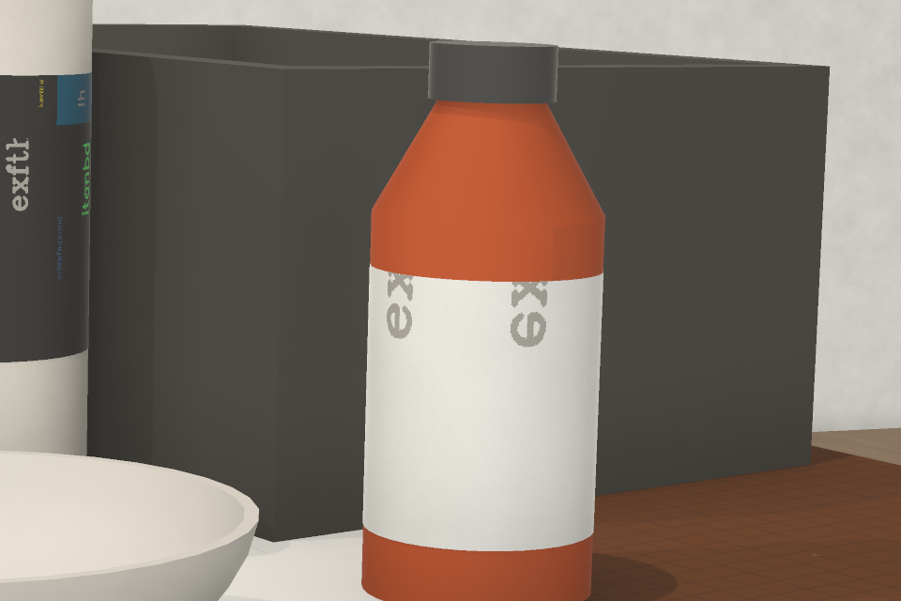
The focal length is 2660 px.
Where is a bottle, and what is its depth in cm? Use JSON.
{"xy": [483, 344], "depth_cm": 60.1}
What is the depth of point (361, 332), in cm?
68.8
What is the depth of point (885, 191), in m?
4.86
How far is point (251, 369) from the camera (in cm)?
68.0
